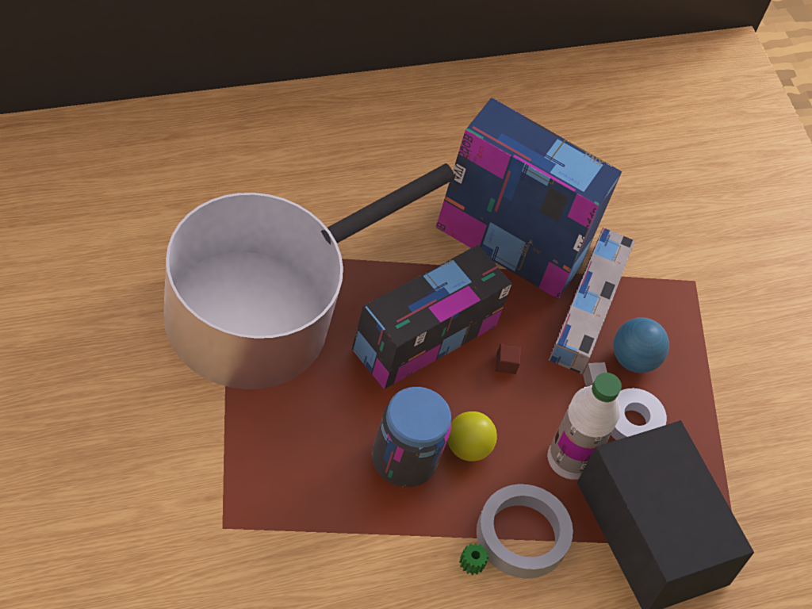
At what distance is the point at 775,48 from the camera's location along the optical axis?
336.7 cm

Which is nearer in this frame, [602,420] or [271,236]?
[602,420]

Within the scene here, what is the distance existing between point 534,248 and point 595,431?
0.932 ft

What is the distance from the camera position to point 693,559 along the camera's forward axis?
1907 millimetres

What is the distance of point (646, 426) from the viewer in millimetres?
2073

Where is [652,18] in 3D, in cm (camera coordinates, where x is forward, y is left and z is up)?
(241.7, -33.7, 39.2)

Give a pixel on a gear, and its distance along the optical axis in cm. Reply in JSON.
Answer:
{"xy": [473, 558], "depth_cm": 196.0}

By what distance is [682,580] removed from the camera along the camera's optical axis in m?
1.901

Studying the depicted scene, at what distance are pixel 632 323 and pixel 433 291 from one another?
9.83 inches

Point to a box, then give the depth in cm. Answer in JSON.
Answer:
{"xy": [664, 516], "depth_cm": 193.0}

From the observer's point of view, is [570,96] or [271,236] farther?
[570,96]

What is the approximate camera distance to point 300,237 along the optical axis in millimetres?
2083

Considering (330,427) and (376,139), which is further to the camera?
(376,139)

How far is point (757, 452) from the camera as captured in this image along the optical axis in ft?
6.896

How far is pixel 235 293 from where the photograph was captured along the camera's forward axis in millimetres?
2099

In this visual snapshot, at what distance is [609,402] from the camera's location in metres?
1.926

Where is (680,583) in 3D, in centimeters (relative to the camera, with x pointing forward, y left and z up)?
(190.9, -29.7, -30.2)

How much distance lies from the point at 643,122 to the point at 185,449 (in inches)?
31.34

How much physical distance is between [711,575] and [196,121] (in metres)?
0.857
